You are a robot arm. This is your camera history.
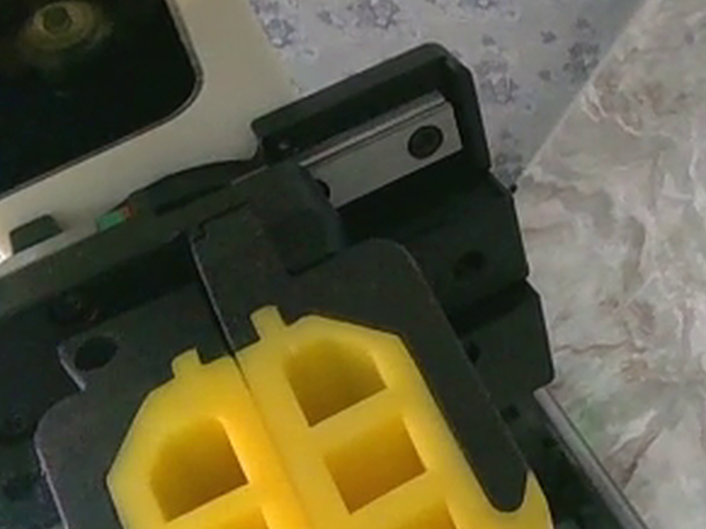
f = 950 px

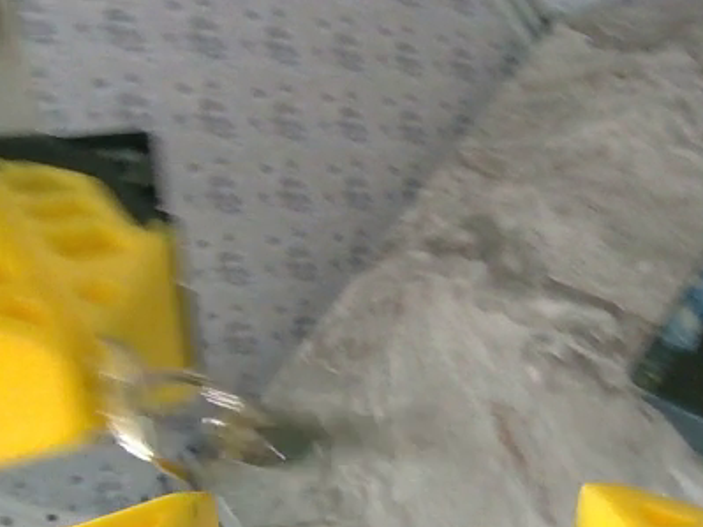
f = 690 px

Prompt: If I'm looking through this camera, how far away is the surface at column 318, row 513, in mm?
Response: Somewhere near 589 mm.

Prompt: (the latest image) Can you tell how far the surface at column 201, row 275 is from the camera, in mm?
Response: Its depth is about 808 mm.

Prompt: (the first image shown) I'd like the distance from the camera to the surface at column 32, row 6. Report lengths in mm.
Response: Maybe 96 mm.

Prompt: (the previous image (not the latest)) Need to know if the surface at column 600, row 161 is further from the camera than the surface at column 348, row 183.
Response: Yes.

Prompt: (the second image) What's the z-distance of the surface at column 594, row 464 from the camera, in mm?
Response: Looks like 433 mm.

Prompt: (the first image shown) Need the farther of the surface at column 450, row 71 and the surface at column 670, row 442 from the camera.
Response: The surface at column 670, row 442 is the farther one.

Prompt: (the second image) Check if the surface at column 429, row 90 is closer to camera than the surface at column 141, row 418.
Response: No.

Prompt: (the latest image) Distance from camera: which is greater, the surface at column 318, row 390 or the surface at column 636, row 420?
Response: I'd go with the surface at column 318, row 390.

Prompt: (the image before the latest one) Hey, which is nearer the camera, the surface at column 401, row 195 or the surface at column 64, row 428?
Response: The surface at column 64, row 428 is in front.

